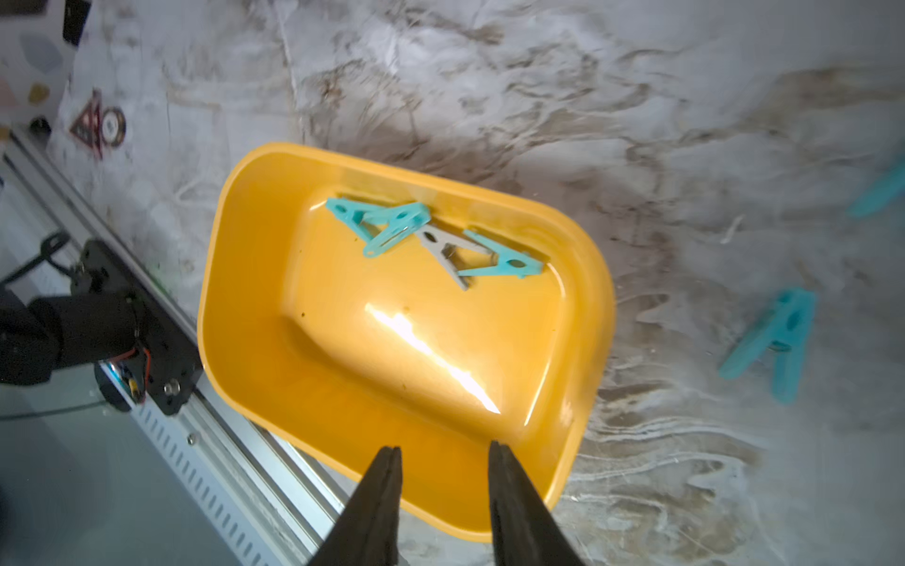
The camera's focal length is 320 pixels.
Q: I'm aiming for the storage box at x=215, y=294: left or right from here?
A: Confirmed: left.
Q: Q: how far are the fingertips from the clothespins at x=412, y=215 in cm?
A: Looks like 14.9 cm.
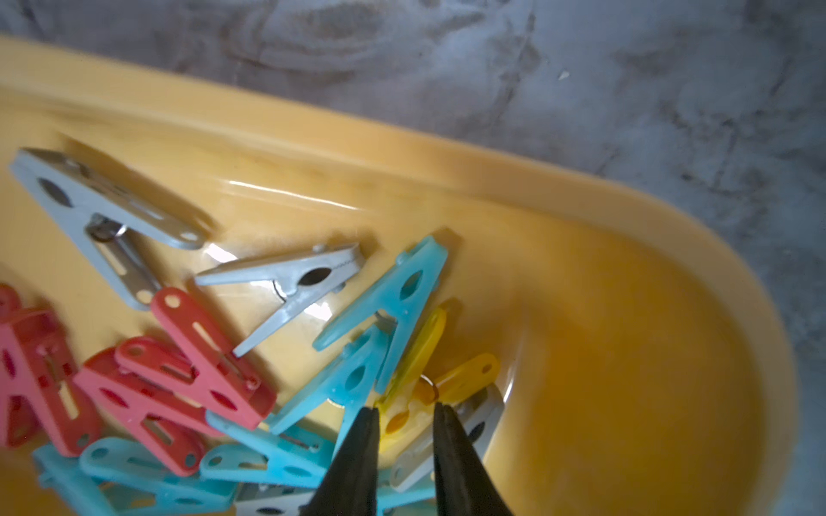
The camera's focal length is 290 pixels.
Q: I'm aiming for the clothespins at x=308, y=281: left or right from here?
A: Confirmed: left.
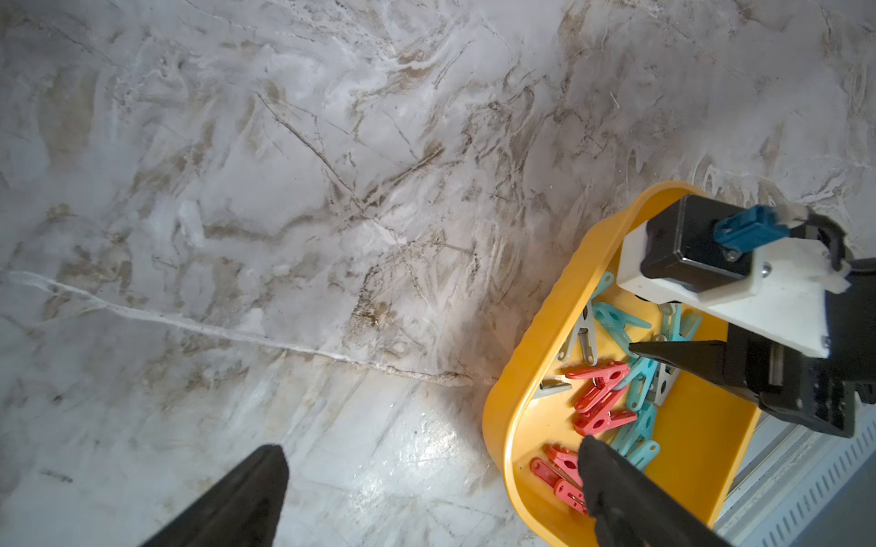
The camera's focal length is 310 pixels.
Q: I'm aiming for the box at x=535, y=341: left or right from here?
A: Confirmed: right.
